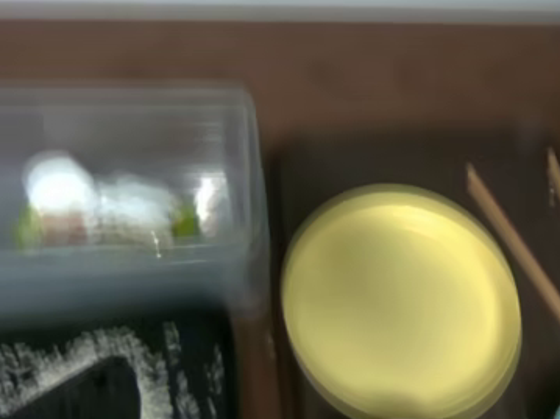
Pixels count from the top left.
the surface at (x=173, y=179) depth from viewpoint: 0.445 m
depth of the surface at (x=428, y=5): 0.584 m
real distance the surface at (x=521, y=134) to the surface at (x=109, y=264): 0.402 m
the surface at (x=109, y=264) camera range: 0.338 m
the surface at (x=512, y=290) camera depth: 0.385 m
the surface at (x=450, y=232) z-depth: 0.421 m
